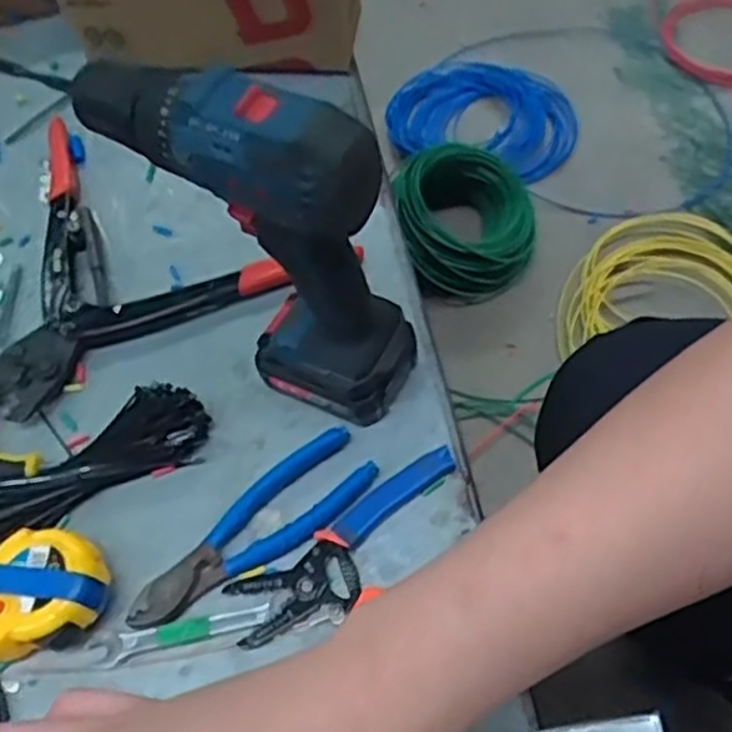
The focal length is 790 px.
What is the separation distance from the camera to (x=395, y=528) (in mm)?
480

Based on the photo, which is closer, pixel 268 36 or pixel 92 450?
pixel 92 450

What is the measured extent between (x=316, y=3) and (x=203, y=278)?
23.7 cm

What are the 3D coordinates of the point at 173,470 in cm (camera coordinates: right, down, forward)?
(-12.3, 6.9, 52.8)

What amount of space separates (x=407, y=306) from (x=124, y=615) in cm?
27.3

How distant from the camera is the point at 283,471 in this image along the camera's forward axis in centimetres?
50.5

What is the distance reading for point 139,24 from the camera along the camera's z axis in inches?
27.57

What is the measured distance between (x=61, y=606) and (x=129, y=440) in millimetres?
110

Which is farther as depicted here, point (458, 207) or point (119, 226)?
point (458, 207)

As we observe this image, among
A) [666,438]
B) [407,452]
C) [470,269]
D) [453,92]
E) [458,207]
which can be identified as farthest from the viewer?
[453,92]

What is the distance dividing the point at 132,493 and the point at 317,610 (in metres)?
0.153

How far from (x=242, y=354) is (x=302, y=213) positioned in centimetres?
21.5

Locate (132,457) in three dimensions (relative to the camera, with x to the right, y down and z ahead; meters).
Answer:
(-0.145, 0.059, 0.516)

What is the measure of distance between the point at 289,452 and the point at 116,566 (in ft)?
0.411

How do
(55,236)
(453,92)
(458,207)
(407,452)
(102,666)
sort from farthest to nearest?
(453,92) > (458,207) > (55,236) > (407,452) > (102,666)

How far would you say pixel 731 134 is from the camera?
1381mm

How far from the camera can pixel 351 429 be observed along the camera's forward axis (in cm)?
51.9

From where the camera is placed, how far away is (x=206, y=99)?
36.4cm

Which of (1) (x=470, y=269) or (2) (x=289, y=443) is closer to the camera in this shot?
(2) (x=289, y=443)

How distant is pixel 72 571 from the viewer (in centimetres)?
46.2

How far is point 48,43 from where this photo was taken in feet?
2.615

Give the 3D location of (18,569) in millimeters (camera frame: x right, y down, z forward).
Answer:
(-196, 117, 468)

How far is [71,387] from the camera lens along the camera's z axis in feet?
1.871
